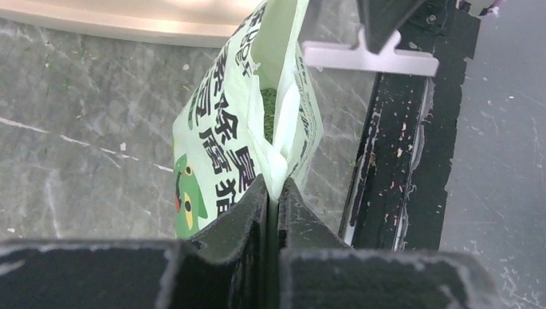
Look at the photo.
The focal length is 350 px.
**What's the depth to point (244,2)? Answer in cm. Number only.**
31.4

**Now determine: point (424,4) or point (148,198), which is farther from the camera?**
point (424,4)

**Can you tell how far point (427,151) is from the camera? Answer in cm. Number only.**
41.7

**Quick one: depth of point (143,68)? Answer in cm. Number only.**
39.3

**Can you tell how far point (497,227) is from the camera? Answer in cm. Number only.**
41.5

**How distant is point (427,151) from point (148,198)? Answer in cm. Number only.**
33.0

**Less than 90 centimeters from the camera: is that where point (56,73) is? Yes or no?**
yes

